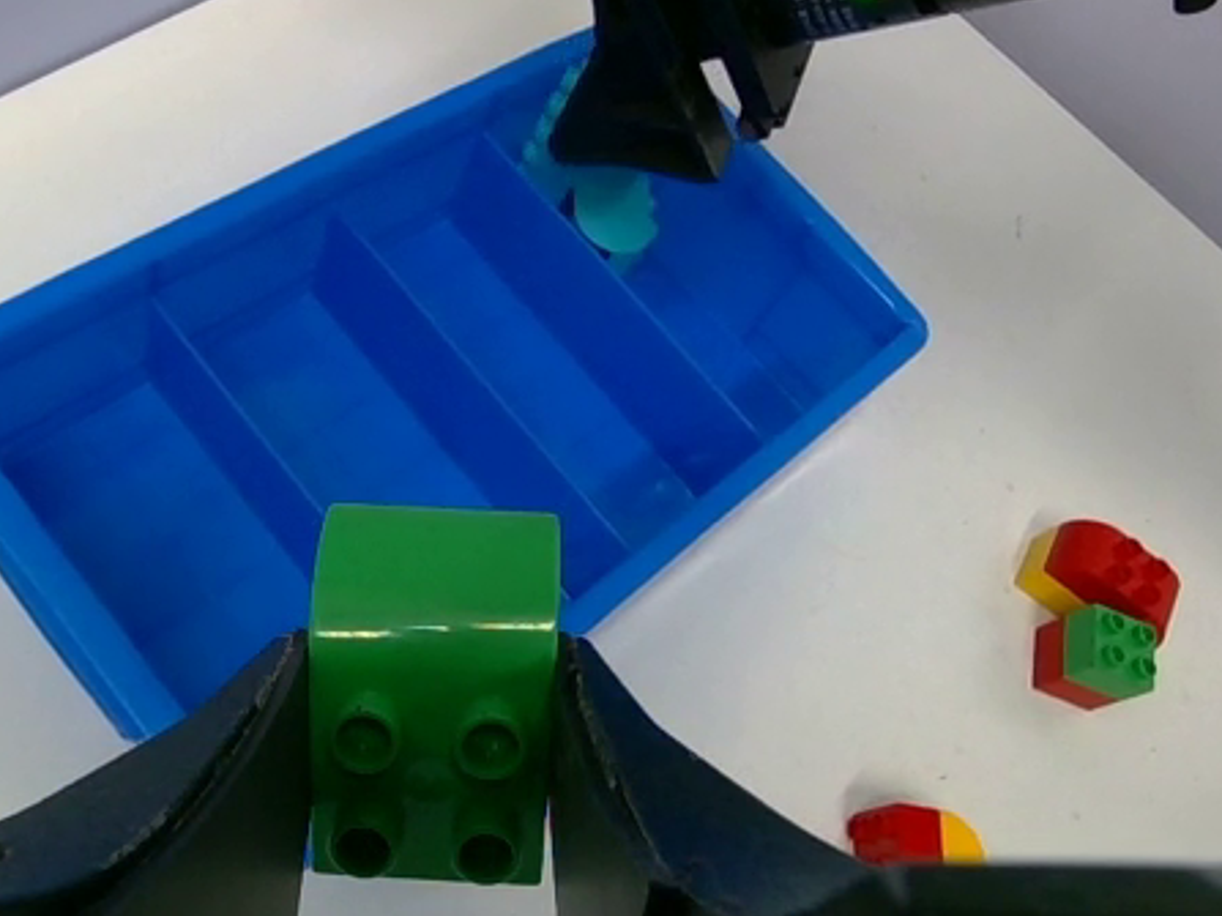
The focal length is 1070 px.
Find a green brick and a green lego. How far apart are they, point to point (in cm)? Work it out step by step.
Green brick: pixel (1108, 646), depth ≈ 46.2 cm
Green lego: pixel (433, 624), depth ≈ 13.3 cm
Gap in the image plane ≈ 28.4 cm
Depth gap = 46.2 - 13.3 = 32.9 cm
Total distance = √(gap in the image plane² + depth gap²) = √(28.4² + 32.9²) = 43.5 cm
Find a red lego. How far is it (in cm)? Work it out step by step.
Location: (1108, 570)
Opposite edges: (1053, 544), (1175, 600)
Size in pixels = √((1175 - 1053)² + (600 - 544)²) = 134 px
Actual size ≈ 5.9 cm
Depth = focal length × actual size / size in pixels = 1070 × 5.9 / 134 = 47.1 cm
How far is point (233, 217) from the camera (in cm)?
37.5
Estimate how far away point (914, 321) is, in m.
0.444
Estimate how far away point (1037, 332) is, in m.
0.587
